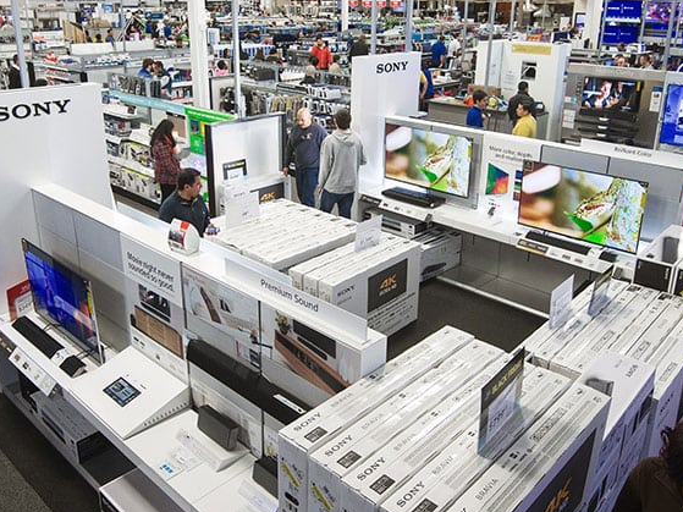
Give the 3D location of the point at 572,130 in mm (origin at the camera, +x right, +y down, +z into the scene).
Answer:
(3034, -1665, 9436)

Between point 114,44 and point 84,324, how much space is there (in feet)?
35.6

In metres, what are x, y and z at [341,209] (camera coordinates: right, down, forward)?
(-0.01, -0.46, 6.87)

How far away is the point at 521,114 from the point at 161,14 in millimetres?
19804

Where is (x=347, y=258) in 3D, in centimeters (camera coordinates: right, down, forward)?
(4, 2, 475)

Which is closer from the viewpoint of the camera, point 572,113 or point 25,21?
point 572,113

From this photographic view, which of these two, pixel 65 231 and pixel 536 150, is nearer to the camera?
pixel 65 231

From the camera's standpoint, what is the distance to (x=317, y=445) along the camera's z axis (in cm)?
213

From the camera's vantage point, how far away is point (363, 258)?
4.79m

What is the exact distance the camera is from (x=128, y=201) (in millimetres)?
9272

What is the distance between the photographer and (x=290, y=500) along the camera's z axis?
2.22m

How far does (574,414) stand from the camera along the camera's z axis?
7.58ft

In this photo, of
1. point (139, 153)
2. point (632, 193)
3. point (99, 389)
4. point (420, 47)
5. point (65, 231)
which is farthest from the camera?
point (420, 47)

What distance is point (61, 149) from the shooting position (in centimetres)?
441

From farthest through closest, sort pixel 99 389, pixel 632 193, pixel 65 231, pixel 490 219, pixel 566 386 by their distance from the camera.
pixel 490 219
pixel 632 193
pixel 65 231
pixel 99 389
pixel 566 386

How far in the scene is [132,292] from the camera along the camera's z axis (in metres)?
3.61

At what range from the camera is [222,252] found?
10.2ft

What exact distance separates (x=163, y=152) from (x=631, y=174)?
422cm

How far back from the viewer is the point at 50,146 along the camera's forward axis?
434 cm

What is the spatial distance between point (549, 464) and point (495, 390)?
28cm

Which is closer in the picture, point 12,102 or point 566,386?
point 566,386

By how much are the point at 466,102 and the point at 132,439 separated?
7690 millimetres

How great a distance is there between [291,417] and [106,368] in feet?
4.46
